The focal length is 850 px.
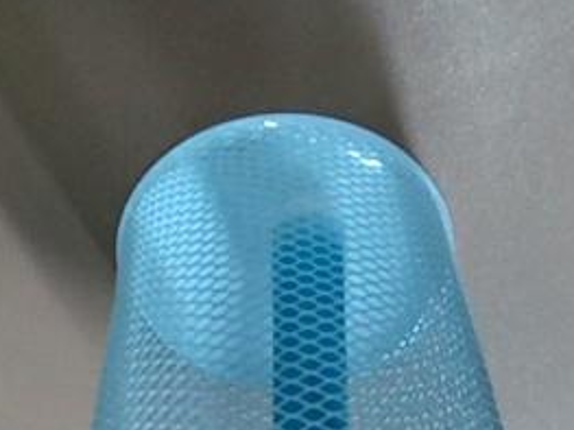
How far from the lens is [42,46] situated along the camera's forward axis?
0.17m

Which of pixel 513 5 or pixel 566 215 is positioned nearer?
pixel 513 5

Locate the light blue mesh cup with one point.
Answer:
(204,354)

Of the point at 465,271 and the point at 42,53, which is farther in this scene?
the point at 465,271

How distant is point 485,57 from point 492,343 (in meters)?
0.08

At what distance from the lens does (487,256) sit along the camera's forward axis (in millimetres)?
204

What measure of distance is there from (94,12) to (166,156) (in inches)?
1.24

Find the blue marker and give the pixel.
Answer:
(311,354)

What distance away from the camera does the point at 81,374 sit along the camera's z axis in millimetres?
225

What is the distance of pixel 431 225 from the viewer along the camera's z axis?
0.17 m

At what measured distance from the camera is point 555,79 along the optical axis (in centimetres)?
17.9

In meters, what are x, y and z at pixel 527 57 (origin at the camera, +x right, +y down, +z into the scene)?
(0.049, -0.032, 0.176)

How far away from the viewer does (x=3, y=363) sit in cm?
22.3

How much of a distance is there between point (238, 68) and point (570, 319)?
0.11m

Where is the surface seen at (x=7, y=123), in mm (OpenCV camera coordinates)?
(-58, -18, 184)

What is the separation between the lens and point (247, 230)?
159 millimetres

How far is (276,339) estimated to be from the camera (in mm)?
133

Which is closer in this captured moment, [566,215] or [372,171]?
[372,171]

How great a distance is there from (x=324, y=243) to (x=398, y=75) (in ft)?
0.14
